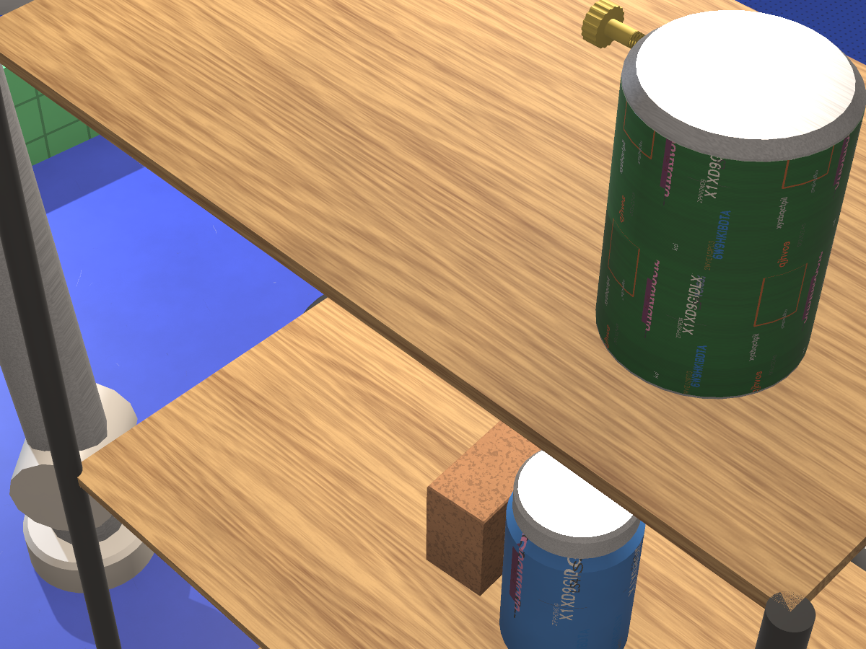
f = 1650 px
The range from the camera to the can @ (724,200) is 49 centimetres.
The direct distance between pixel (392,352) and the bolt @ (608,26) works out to 33 centimetres.
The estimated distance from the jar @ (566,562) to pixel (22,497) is 52 centimetres.
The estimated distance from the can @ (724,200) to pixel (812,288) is 6 centimetres.
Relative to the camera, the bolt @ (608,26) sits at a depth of 69 centimetres.
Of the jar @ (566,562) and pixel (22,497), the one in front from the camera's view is the jar @ (566,562).
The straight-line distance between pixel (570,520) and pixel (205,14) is 27 centimetres.
